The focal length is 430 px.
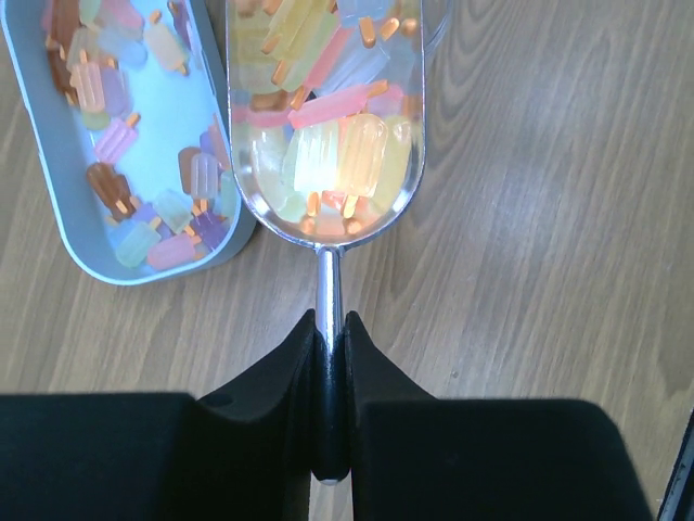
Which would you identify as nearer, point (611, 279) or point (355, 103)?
point (355, 103)

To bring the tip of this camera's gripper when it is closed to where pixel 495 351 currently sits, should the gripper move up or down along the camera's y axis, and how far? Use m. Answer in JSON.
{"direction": "down", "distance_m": 0.032}

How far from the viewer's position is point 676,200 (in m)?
0.245

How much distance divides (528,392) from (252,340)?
0.557 ft

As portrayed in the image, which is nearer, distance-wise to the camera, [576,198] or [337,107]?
[337,107]

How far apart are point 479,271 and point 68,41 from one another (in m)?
0.282

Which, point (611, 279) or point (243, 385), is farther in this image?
point (611, 279)

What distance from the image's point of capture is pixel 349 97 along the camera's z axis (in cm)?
12.3

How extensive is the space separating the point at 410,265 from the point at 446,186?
5.2 cm

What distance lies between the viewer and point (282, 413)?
6.7cm

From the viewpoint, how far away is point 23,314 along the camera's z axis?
0.272 meters

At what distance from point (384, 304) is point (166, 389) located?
0.147 meters

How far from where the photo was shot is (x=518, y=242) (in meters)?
0.251

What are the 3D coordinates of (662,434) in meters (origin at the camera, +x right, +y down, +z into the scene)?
(0.184, 0.099, 0.247)

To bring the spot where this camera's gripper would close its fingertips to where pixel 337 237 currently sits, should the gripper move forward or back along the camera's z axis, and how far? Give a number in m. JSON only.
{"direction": "back", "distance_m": 0.026}

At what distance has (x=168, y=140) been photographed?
259 mm

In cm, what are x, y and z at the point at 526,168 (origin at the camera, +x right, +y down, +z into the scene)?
(10.5, -5.7, 25.0)

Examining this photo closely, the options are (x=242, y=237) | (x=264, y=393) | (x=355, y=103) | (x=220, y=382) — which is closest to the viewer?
(x=264, y=393)

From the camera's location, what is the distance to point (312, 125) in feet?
0.410

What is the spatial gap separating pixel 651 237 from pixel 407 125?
20.3cm

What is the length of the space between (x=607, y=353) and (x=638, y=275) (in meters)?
0.049

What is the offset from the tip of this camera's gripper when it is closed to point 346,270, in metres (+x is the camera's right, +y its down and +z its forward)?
(0.004, -0.016, 0.109)

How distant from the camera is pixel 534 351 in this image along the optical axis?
251 mm

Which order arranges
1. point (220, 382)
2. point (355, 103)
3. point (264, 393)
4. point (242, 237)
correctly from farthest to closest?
1. point (220, 382)
2. point (242, 237)
3. point (355, 103)
4. point (264, 393)

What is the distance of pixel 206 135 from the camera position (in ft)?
0.838

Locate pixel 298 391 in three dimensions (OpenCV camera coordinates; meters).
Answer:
(-0.010, 0.025, 0.084)

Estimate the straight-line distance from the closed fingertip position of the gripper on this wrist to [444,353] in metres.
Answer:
0.128
